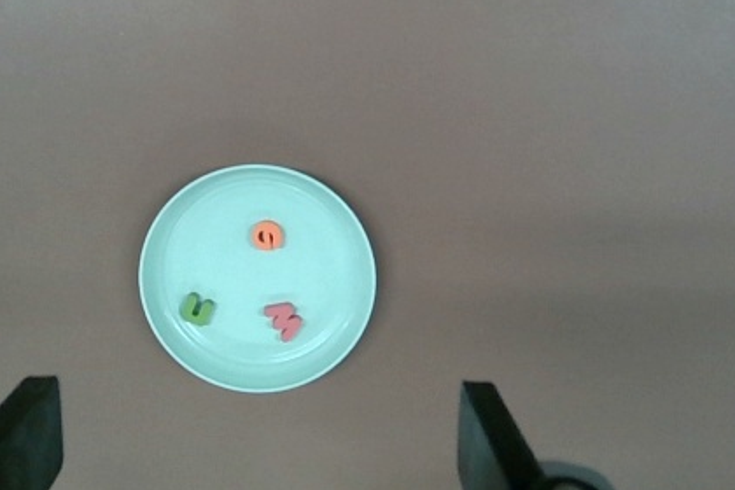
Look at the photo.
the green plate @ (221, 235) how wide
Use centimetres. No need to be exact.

About 20 cm, judging by the image.

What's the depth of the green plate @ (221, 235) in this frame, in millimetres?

About 581 mm.

